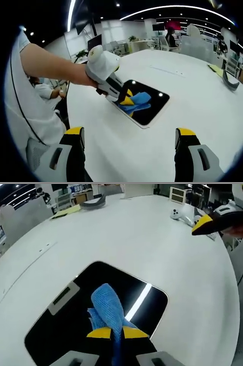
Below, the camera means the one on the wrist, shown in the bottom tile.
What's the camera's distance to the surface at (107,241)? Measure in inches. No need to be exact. 10 in.
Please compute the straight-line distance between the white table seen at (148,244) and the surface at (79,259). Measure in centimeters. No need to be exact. 17 cm.
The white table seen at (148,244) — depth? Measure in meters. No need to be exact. 0.24 m.
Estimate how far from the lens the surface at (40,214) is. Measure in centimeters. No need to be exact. 155 cm.
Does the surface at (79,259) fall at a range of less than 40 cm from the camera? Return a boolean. True
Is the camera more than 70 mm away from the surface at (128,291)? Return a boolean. True
